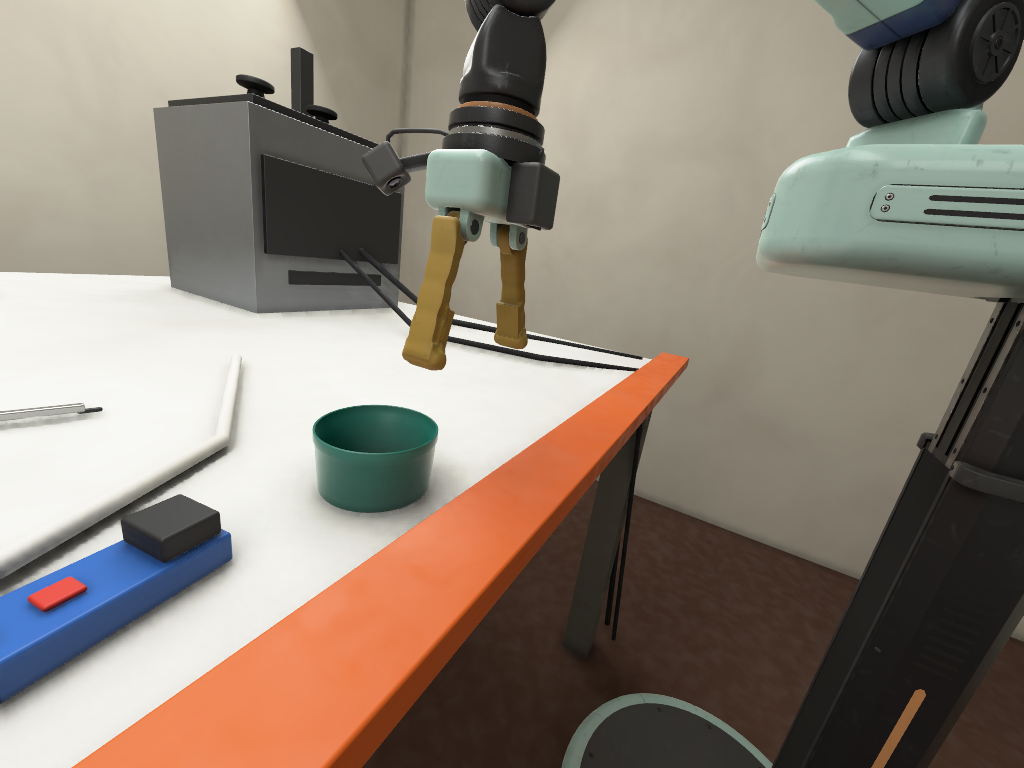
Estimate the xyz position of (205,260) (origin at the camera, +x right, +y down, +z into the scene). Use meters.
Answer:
(-0.667, -0.269, 0.897)

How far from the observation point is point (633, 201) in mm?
1704

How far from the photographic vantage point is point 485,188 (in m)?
0.243

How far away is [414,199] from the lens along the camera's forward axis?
223.9cm

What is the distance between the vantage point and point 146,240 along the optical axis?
1397 mm

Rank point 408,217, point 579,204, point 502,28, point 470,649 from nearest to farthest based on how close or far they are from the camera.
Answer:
1. point 502,28
2. point 470,649
3. point 579,204
4. point 408,217

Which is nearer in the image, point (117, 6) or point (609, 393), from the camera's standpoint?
point (609, 393)

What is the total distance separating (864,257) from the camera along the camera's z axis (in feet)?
0.922

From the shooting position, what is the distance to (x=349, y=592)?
190 mm

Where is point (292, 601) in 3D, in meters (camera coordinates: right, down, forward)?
(-0.110, 0.109, 0.207)

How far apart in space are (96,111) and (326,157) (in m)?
0.956

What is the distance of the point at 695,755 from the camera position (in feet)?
2.357

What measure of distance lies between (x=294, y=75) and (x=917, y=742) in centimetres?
166.9

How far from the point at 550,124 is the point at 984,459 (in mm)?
1901

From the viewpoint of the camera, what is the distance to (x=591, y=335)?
189.9 centimetres

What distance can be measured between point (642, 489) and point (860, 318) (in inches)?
41.61

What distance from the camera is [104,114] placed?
4.060 ft

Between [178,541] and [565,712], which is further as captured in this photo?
[565,712]

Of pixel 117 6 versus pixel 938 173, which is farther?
pixel 117 6

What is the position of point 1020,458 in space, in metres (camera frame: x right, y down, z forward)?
(0.426, 0.062, 0.345)

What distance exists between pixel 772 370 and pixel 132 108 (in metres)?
2.345

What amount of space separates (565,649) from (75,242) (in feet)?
6.142

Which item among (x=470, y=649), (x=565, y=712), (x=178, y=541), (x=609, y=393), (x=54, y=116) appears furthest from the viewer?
(x=54, y=116)
